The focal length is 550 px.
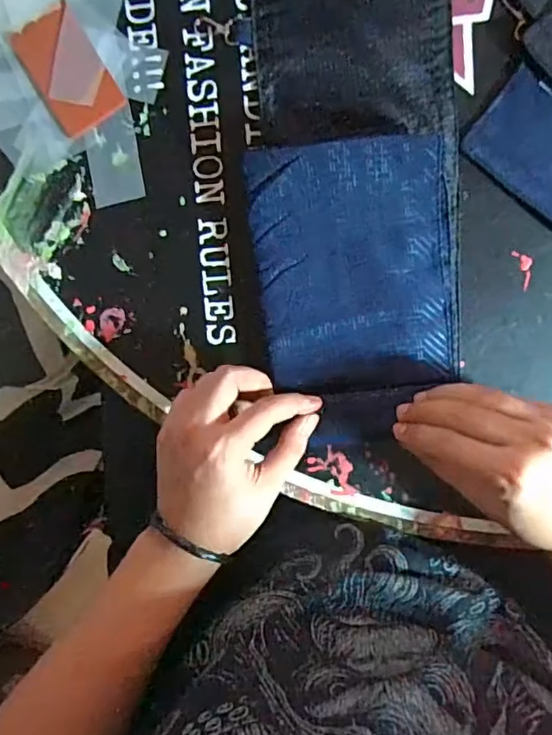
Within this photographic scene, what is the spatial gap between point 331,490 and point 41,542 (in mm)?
567

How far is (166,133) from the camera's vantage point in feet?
1.349

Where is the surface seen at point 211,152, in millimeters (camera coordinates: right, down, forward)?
(-48, -159, 410)

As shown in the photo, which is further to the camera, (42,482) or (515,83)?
(42,482)

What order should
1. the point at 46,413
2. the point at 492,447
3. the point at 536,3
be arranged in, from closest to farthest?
the point at 492,447 → the point at 536,3 → the point at 46,413

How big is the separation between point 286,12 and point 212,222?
0.155 m

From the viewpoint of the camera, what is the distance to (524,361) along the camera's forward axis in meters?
0.399

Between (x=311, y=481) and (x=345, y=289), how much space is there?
147mm

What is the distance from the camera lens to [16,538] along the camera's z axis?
783 mm

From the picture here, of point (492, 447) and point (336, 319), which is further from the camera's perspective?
point (336, 319)

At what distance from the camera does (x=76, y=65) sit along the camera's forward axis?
0.408m

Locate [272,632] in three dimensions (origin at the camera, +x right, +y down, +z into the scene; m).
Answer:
(-0.002, 0.165, 0.343)

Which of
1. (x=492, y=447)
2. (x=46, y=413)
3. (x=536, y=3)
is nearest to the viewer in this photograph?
(x=492, y=447)

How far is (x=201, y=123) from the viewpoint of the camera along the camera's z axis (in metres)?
0.409

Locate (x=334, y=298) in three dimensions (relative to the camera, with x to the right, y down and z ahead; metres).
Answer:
(0.042, -0.049, 0.392)

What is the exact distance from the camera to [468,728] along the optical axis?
289mm

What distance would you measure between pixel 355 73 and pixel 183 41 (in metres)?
0.128

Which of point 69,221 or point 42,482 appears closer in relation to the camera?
point 69,221

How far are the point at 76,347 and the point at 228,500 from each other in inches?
7.00

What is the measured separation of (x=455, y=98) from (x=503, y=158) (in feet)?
0.176

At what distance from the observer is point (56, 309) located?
429 mm

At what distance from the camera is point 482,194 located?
0.391 m

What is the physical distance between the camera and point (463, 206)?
0.391m
